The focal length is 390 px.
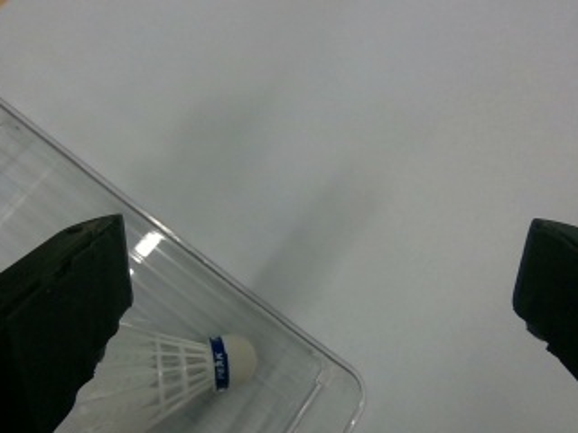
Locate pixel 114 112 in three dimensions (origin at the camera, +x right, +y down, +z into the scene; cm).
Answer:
(-10.9, -6.5, 24.4)

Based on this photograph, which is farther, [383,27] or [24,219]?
[383,27]

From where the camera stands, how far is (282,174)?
9.43 inches

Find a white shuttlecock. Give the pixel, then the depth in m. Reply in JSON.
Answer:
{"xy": [174, 370], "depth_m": 0.173}

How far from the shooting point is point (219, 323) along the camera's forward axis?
0.22m

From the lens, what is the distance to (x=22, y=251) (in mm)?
222

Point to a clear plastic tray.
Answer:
(18, 193)

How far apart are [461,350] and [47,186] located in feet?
0.85

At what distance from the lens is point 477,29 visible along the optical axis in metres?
0.27

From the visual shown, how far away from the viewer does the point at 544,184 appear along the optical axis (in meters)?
0.24

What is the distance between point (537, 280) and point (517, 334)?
0.17 meters

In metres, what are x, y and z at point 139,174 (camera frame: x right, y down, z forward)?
(-0.090, -0.026, 0.236)

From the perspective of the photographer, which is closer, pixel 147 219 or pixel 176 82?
pixel 147 219

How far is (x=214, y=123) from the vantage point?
0.807 ft

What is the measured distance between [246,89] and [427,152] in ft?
0.40

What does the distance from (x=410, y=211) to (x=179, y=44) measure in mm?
185

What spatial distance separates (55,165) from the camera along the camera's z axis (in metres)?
0.23

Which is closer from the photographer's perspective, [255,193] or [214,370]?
[214,370]

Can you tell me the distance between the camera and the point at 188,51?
0.843 feet
